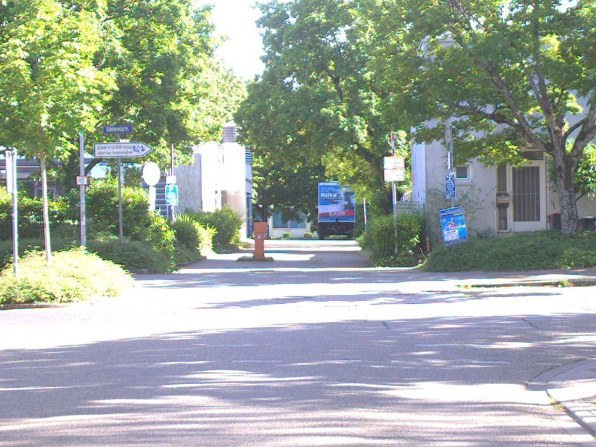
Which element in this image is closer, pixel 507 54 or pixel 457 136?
pixel 507 54

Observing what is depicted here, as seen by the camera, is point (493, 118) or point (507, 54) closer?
point (507, 54)

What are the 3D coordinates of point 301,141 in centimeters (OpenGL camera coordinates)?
(16, 354, -7842)

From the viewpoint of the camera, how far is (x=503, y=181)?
51761 mm

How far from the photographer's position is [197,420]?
1329 centimetres

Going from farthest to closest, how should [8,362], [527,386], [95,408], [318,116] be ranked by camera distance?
1. [318,116]
2. [8,362]
3. [527,386]
4. [95,408]

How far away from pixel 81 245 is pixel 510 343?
22678mm

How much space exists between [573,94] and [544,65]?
3283 millimetres

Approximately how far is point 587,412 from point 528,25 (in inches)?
1182

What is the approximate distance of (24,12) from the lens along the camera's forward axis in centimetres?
3966

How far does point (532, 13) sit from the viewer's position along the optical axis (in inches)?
1718

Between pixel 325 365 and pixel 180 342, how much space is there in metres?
3.96

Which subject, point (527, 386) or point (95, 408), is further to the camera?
point (527, 386)

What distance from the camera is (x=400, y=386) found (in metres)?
15.5

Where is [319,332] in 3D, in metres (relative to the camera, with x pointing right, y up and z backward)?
(0.27, -1.33, -21.96)

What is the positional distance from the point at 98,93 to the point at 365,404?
67.1ft

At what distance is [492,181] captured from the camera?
51763 millimetres

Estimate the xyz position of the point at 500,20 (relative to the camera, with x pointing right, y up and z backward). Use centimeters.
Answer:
(527, 528, -4674)

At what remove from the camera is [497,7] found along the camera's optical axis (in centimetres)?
4243

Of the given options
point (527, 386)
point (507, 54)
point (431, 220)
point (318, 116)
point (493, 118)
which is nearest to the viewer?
point (527, 386)

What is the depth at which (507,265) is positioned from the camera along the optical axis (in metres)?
40.8

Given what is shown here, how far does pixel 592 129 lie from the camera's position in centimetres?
5164

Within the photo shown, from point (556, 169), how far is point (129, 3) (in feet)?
51.7
